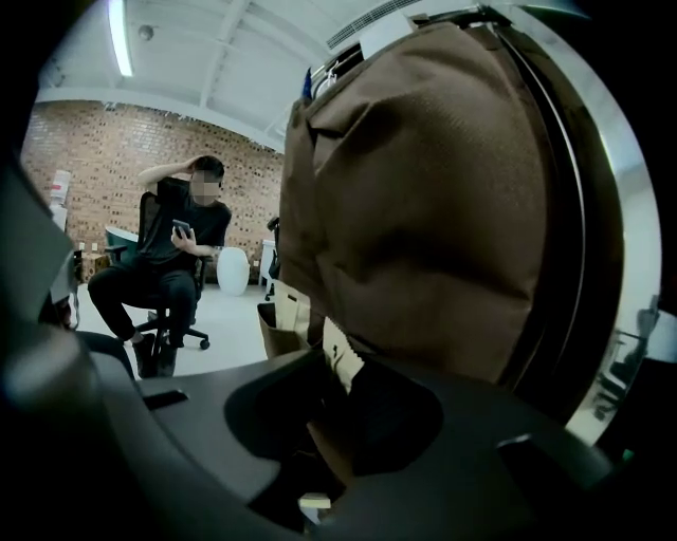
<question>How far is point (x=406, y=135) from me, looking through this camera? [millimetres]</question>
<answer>41 mm, roughly.</answer>
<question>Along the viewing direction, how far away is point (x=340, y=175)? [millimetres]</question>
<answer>I'd say 68 mm.</answer>
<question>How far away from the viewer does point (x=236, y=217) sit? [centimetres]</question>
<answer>Its depth is about 214.7 cm.</answer>
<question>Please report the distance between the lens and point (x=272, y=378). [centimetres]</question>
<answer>5.7 cm, roughly.</answer>
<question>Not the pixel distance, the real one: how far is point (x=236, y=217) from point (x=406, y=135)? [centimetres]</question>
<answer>Around 274.3 cm.</answer>
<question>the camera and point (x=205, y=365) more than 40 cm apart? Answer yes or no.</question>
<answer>Yes.</answer>
